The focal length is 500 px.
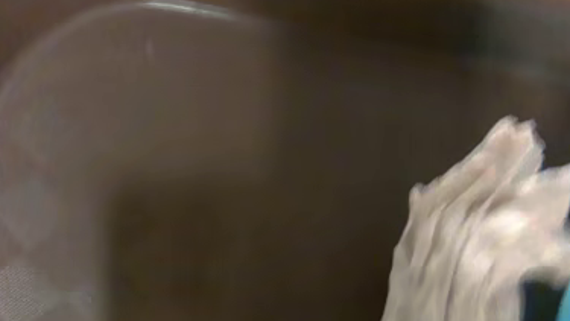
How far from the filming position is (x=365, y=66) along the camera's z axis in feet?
0.417

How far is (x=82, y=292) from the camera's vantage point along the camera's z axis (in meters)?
0.112

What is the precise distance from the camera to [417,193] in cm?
8.8

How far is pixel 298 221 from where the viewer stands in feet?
0.391

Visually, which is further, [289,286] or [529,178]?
[289,286]

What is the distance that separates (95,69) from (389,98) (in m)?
0.070

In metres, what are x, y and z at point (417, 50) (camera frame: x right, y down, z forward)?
(0.035, -0.029, 0.129)

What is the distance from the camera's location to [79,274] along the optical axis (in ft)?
0.370

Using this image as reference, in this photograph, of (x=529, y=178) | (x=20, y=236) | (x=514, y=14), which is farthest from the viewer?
(x=514, y=14)

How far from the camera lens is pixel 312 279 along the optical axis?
0.385ft

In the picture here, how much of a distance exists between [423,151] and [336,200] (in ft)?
0.086

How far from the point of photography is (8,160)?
11.5 cm

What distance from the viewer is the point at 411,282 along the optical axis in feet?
0.272

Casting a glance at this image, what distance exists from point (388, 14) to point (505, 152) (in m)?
0.061

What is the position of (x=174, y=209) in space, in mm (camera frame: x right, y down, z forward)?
(-25, 11, 117)

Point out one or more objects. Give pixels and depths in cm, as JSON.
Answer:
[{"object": "crumpled white tissue", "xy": [462, 305], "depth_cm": 7.3}]

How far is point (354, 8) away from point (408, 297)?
0.256 ft

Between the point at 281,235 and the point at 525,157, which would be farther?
the point at 281,235
